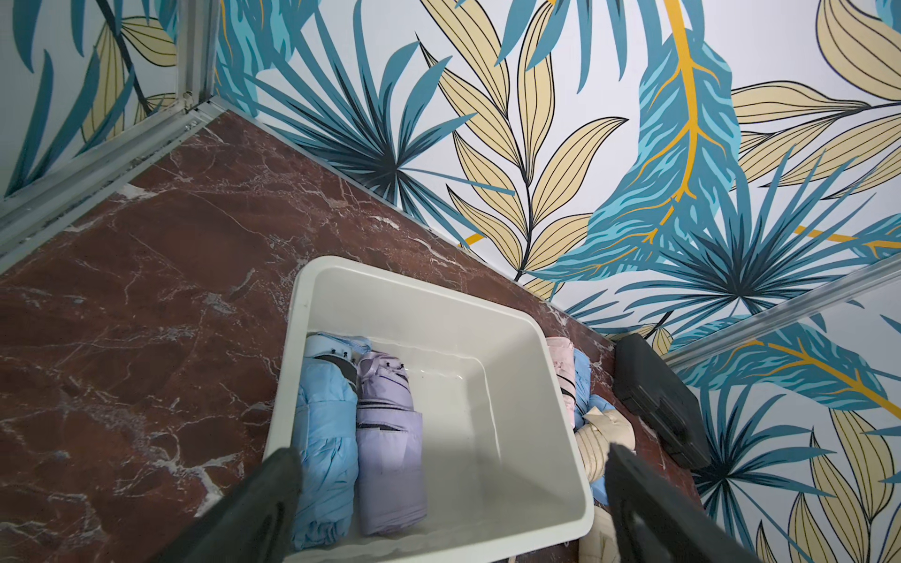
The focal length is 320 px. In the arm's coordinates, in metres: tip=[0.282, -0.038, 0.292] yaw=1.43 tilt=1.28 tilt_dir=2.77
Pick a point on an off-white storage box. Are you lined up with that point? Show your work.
Off-white storage box: pixel (505, 475)
Where the gripper would land if lowered straight down: (250, 539)
Gap right in the image ~ 0.247 m
Gap up in the image ~ 0.064 m
Image right, in the arm's axes = (cos(yaw), sin(yaw)) = (cos(1.43), sin(1.43)) = (0.140, 0.990)
Image up, in the arm's axes = (-sin(yaw), cos(yaw)) = (-0.990, 0.140)
Move = gap right * image right + gap up * image up = 0.247 * (0.140, 0.990) + 0.064 * (-0.990, 0.140) = (-0.029, 0.253) m
Goal = tip + move = (0.282, -0.038) + (-0.029, 0.253) = (0.253, 0.215) m
Length of the move = sqrt((-0.029)**2 + 0.253**2) = 0.255 m
Lined up (within 0.02 m)? 0.255 >= 0.02, so no
